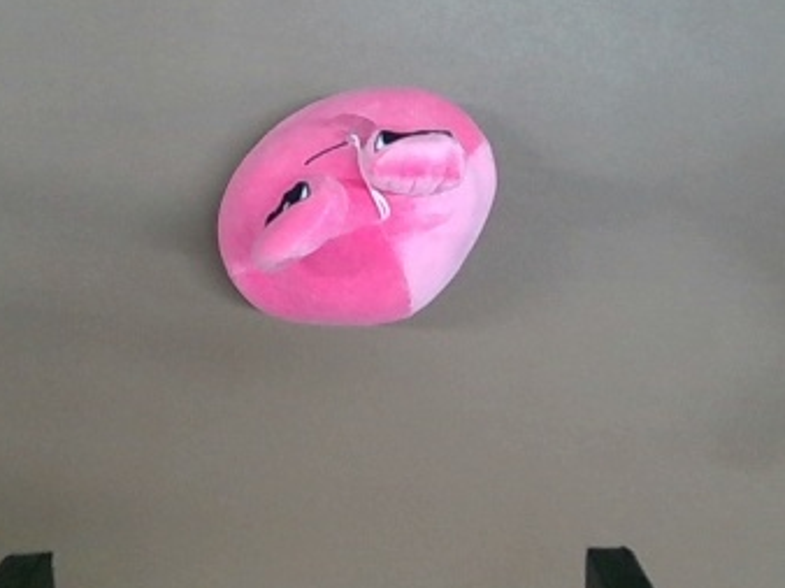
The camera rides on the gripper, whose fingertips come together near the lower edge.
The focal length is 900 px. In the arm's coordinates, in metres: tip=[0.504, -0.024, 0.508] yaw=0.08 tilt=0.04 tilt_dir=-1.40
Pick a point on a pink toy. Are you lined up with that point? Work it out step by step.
Pink toy: at (358, 203)
Where the gripper would land: (355, 239)
Gap right in the picture ≈ 0.003 m
Gap up in the picture ≈ 0.023 m
Picture right, in the arm's axes = (cos(yaw), sin(yaw)) = (cos(0.08), sin(0.08)) = (0.997, 0.080)
Picture up, in the arm's axes = (-sin(yaw), cos(yaw)) = (-0.080, 0.997)
Move = gap right * picture right + gap up * picture up = 0.003 * (0.997, 0.080) + 0.023 * (-0.080, 0.997) = (0.001, 0.023) m
Goal = tip + move = (0.504, -0.024) + (0.001, 0.023) = (0.505, -0.001) m
Length of the move = sqrt(0.001^2 + 0.023^2) = 0.023 m
Lined up (within 0.02 m)? 0.023 >= 0.02, so no
